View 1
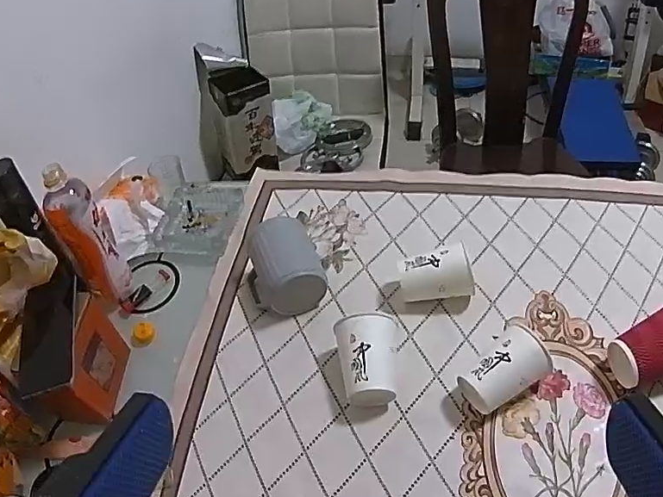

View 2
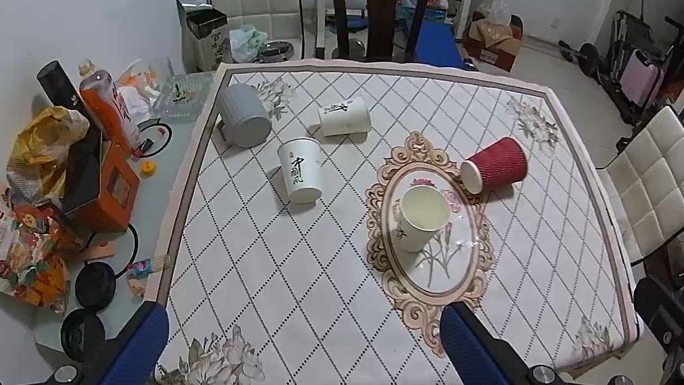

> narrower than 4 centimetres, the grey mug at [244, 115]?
no
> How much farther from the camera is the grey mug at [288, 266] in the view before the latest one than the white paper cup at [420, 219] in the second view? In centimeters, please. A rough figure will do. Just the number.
21
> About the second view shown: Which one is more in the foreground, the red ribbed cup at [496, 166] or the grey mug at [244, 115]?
red ribbed cup
